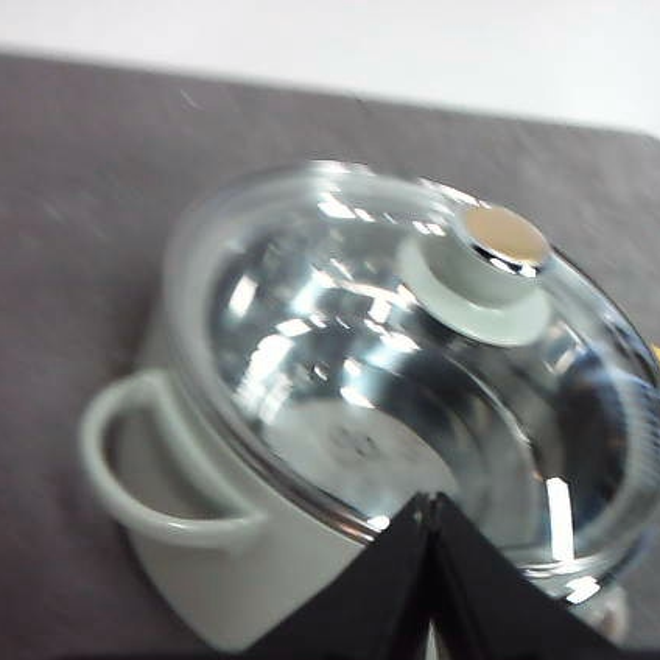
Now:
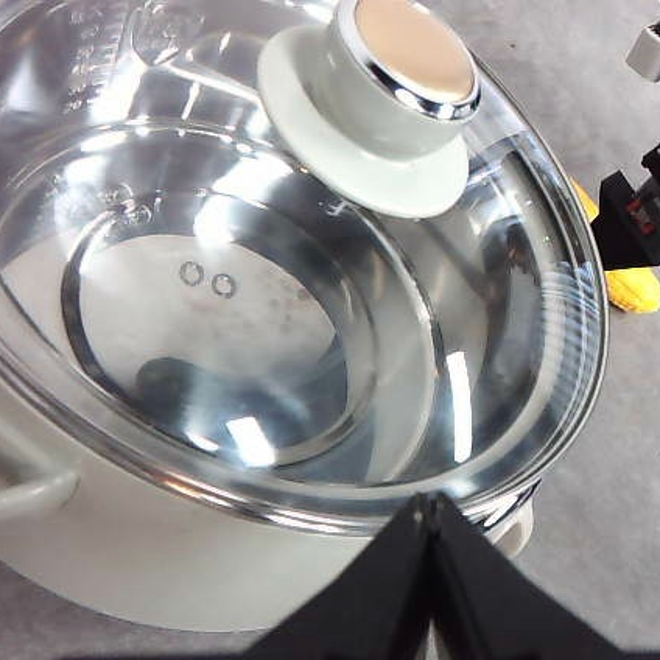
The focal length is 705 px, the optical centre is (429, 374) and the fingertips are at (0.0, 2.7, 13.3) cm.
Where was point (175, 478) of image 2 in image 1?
[345, 518]
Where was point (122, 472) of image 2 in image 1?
[302, 514]
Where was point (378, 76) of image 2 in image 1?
[478, 252]
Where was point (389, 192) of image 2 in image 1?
[490, 329]
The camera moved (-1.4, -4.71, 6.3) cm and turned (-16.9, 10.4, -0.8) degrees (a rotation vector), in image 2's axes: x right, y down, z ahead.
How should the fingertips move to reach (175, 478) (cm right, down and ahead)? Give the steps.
Match in image 1: (345, 518)
Lens distortion: small
Corrected for the turn = (345, 518) rotated by (16.9, -10.4, 0.8) degrees = (212, 307)
Disparity in y = 307 - 478 = -171 px
Pixels from centre = 307 - 374 = -67 px
Depth = (focal length · move down - pixels from centre · move ahead) / disparity = (705 · (-4.71) - (-67) · 6.3) / (-171) = (-3320.55 - (-422.1)) / (-171) = -2898.45 / (-171) = 16.9 cm
Right of the camera = (x - centre x) · depth / focal length = (175 - 429) · 16.9 / 705 = -6.1 cm
Down from the camera = (y - centre y) · depth / focal length = (478 - 374) · 16.9 / 705 = 2.5 cm
Offset = (right, down, depth) - fingertips = (-6.1, 2.5, 16.9) - (0.0, 2.7, 13.3) = (-6.1, -0.2, 3.6) cm
Between the fingers? no
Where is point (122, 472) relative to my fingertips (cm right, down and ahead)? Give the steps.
Match in image 1: (302, 514)
Lens distortion: small
Corrected for the turn = (302, 514) rotated by (16.9, -10.4, 0.8) degrees = (165, 302)
Disparity in y = 302 - 472 = -170 px
Pixels from centre = 302 - 374 = -72 px
Depth = (focal length · move down - pixels from centre · move ahead) / disparity = (705 · (-4.71) - (-72) · 6.3) / (-170) = (-3320.55 - (-453.6)) / (-170) = -2866.95 / (-170) = 16.9 cm
Right of the camera = (x - centre x) · depth / focal length = (122 - 429) · 16.9 / 705 = -7.4 cm
Down from the camera = (y - centre y) · depth / focal length = (472 - 374) · 16.9 / 705 = 2.3 cm
Offset = (right, down, depth) - fingertips = (-7.4, 2.3, 16.9) - (0.0, 2.7, 13.3) = (-7.4, -0.4, 3.6) cm
Between the fingers? no
